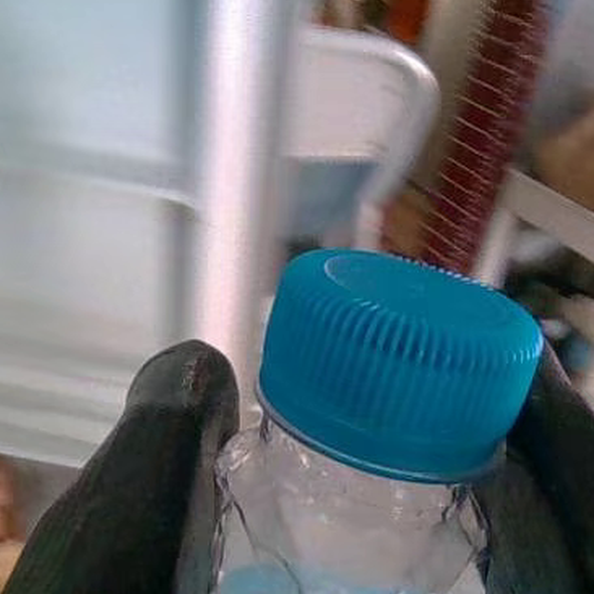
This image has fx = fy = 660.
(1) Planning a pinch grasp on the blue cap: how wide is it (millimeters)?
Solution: 29 millimetres
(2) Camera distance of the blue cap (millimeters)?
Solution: 65 millimetres
